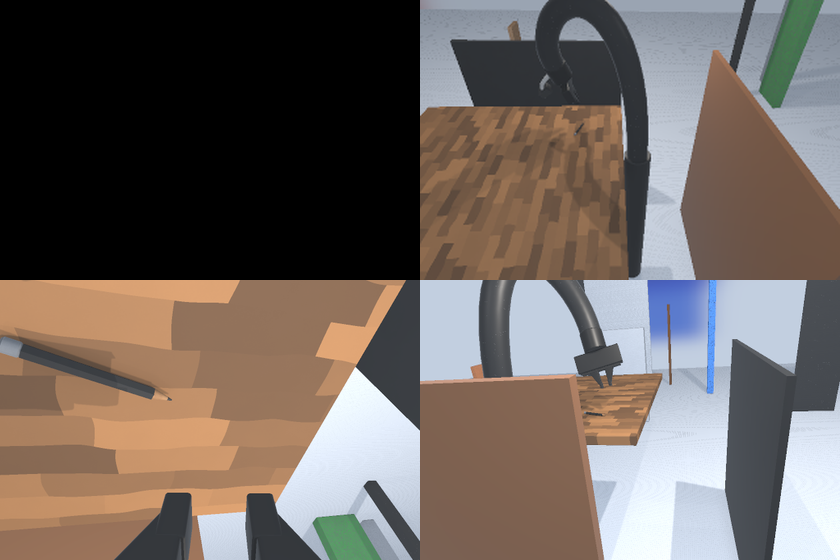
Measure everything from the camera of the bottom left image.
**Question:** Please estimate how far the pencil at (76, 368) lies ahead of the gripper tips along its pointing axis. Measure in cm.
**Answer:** To be level with the pencil at (76, 368), the gripper must still advance 6.3 cm.

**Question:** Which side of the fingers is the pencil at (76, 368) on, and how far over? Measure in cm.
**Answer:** In the left-right direction, the pencil at (76, 368) is displaced from the claw by 7.4 cm to the left.

